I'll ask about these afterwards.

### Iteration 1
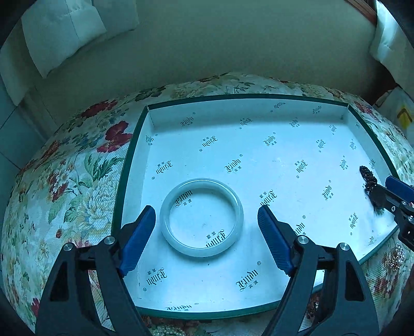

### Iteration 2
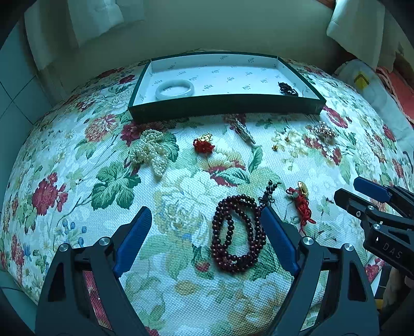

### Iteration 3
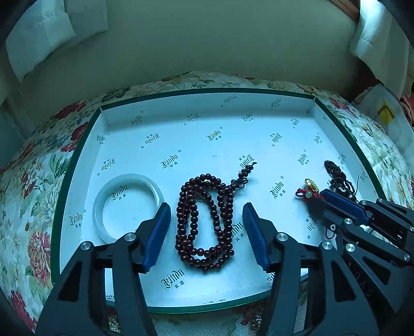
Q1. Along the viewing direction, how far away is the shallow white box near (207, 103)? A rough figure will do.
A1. 20 cm

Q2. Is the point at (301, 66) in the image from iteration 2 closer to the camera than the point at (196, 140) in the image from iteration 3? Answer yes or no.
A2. No

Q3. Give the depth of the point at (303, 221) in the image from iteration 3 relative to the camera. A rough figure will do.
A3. 12 cm

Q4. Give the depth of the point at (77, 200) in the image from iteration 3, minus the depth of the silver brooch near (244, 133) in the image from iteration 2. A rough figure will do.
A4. -8 cm

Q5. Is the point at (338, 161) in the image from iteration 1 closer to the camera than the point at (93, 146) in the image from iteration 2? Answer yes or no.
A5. Yes

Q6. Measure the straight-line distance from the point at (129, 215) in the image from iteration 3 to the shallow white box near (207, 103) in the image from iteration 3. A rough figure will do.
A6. 16 cm

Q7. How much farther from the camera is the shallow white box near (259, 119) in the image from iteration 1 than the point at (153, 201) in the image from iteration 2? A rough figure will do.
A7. 4 cm

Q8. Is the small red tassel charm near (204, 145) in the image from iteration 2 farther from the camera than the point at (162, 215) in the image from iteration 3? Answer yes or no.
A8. Yes

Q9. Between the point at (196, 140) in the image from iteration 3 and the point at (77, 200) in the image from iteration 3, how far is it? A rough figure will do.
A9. 14 cm

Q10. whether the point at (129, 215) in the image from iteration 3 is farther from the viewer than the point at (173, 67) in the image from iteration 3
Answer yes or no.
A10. No

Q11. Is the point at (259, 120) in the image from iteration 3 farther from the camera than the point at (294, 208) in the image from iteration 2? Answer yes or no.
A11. Yes

